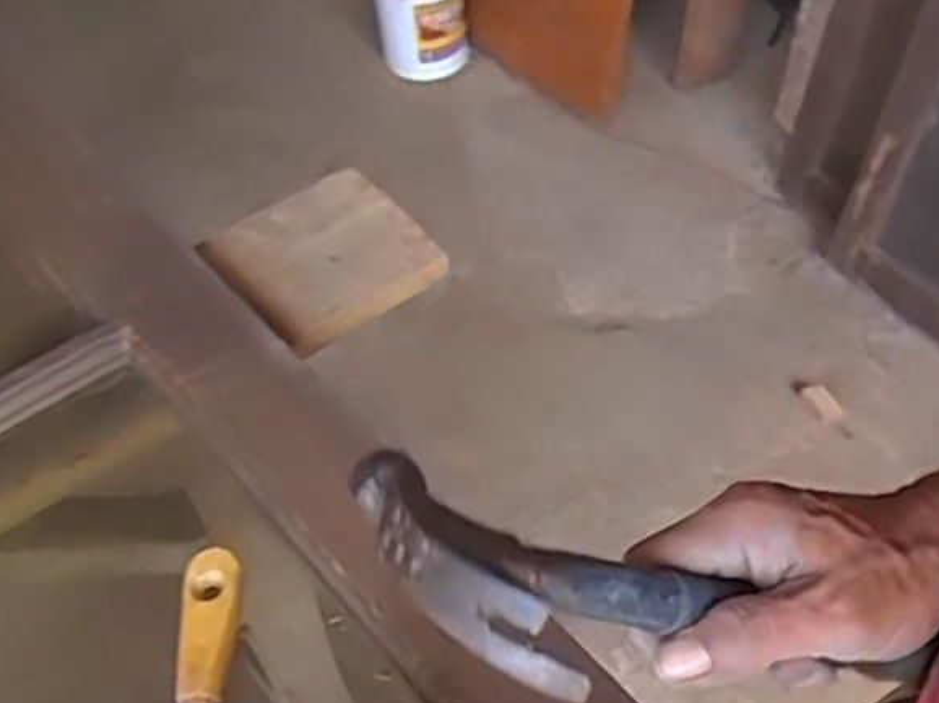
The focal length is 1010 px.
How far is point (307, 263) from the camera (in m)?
0.61
